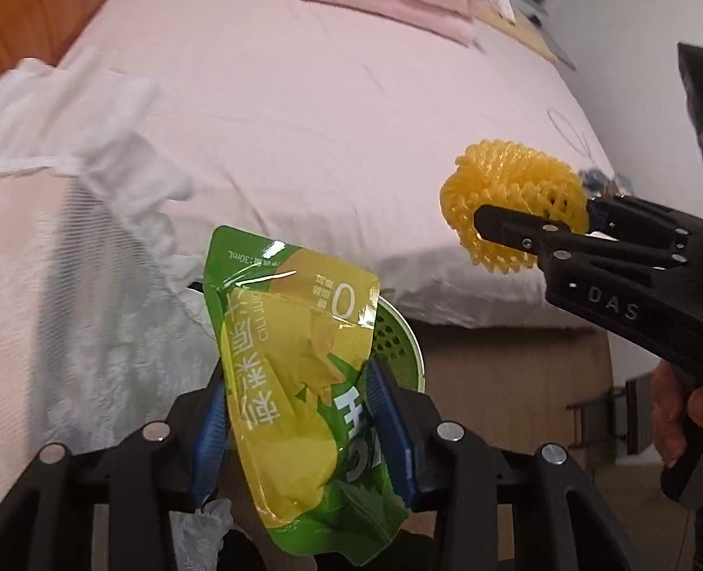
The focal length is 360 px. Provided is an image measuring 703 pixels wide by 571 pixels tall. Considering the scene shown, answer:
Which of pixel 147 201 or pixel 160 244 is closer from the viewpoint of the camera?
pixel 147 201

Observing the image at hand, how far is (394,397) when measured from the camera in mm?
95

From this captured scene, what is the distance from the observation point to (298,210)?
21.91 inches

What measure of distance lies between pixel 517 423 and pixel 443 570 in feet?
4.567

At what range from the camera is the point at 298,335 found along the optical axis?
0.118 m

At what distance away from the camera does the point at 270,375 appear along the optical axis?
0.354 feet

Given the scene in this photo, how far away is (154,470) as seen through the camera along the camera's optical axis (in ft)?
0.195

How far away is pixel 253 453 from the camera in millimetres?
95

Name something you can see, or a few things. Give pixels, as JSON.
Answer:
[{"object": "net", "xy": [511, 193]}, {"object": "green perforated trash basket", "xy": [395, 338]}]

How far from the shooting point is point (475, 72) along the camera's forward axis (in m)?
0.979

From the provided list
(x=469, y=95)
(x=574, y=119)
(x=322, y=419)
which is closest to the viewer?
(x=322, y=419)

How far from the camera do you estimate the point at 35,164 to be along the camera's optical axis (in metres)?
0.141

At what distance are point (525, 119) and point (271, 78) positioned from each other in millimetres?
804

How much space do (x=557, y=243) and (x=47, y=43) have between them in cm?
92.7

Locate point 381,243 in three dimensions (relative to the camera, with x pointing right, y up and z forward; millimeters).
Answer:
(51, 70, 593)

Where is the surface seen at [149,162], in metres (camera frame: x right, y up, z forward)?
(-0.159, 0.100, 0.242)

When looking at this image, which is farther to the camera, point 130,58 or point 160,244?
point 130,58

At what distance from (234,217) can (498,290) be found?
564 mm
